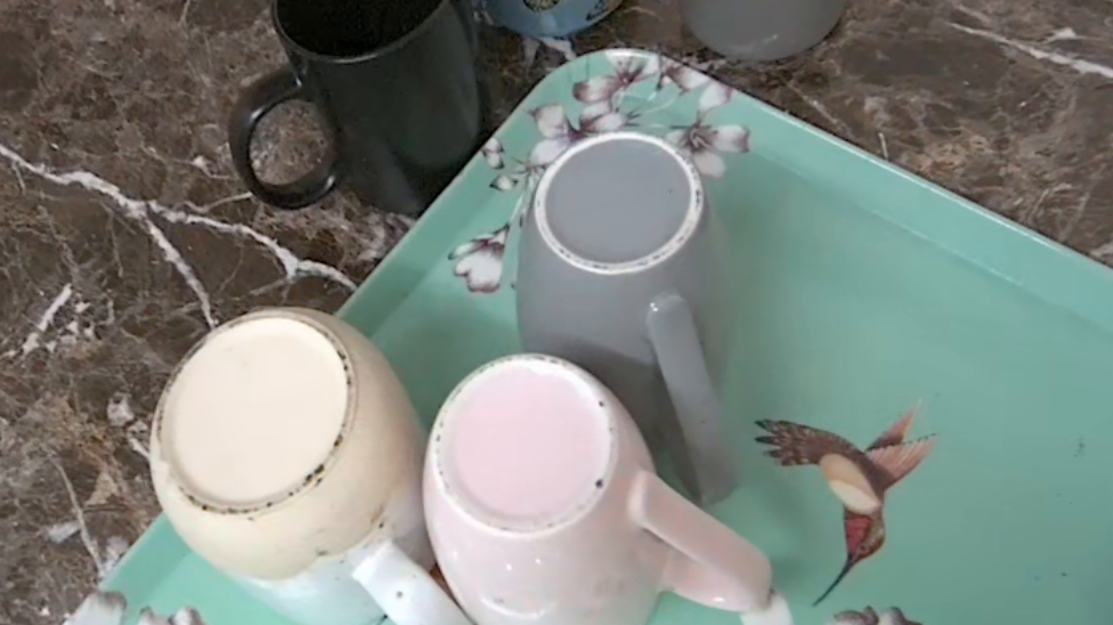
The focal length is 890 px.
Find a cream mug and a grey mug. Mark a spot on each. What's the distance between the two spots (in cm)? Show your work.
Cream mug: at (285, 439), depth ≈ 27.7 cm
Grey mug: at (622, 245), depth ≈ 27.4 cm
Offset across the image ≈ 11.8 cm
Depth offset = 27.7 - 27.4 = 0.3 cm
Distance = sqrt(offset across the image^2 + depth offset^2) = sqrt(11.8^2 + 0.3^2) = 11.8 cm
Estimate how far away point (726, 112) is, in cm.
40.3
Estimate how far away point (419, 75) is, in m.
0.36
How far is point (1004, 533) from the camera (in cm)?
31.3
